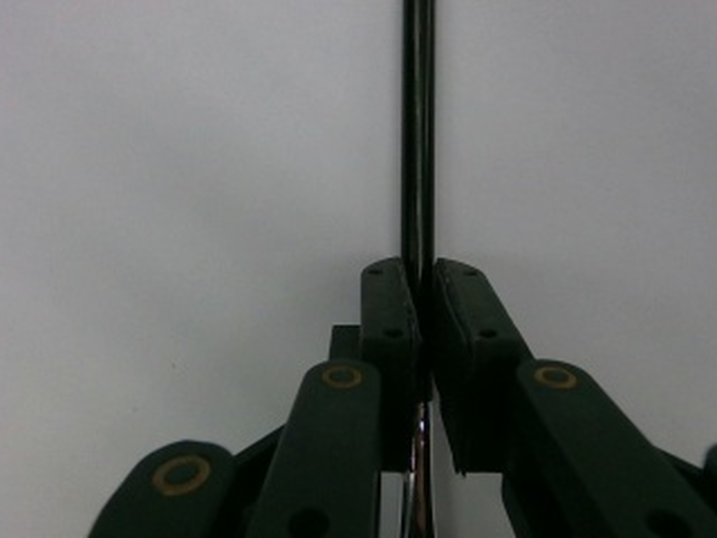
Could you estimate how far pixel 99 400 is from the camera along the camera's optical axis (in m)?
0.12

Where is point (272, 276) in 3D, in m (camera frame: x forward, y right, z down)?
(0.114, -0.020, 0.002)

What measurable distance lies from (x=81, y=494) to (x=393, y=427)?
0.09m

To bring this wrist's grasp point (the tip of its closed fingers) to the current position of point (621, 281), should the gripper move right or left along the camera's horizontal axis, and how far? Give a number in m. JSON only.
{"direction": "right", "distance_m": 0.048}

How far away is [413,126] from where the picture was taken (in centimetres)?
10.9

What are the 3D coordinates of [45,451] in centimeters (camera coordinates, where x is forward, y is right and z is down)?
(11.8, -7.5, 4.4)

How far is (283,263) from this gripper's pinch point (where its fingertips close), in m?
0.03

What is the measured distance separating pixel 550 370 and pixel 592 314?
4.6 cm

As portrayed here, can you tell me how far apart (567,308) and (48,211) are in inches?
4.89

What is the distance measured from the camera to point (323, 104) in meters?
0.11

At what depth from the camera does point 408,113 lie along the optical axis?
109 mm

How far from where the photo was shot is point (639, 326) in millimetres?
110

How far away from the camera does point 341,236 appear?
0.372 feet

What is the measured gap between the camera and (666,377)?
10.9 centimetres

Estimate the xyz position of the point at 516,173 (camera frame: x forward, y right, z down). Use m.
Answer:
(0.111, 0.036, -0.022)

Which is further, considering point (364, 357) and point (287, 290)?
point (287, 290)

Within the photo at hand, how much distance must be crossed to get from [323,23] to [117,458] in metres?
0.11

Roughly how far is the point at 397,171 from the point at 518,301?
41 mm

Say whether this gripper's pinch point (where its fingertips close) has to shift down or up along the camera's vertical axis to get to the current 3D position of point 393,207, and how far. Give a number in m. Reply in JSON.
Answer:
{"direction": "up", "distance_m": 0.022}

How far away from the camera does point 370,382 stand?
71mm

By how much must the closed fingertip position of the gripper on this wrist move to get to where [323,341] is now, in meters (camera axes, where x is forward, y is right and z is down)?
(0.002, -0.021, 0.009)

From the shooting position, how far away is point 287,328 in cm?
11.4

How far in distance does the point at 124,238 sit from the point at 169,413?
43 mm

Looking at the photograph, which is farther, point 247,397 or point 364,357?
point 247,397
